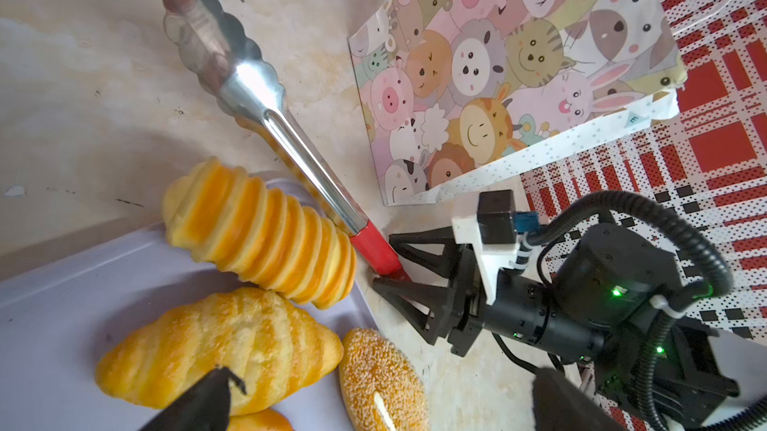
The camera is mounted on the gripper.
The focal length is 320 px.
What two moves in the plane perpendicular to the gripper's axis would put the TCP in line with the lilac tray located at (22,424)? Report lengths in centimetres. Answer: left 16.1 and down 5.9
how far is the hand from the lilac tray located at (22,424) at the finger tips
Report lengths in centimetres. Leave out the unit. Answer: 17.4
